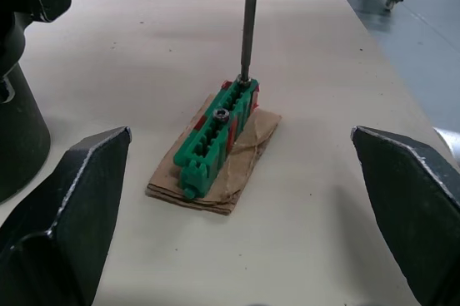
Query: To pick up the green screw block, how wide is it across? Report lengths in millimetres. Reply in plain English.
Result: Probably around 14 millimeters.
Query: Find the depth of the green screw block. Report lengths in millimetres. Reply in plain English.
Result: I'd say 99 millimeters.
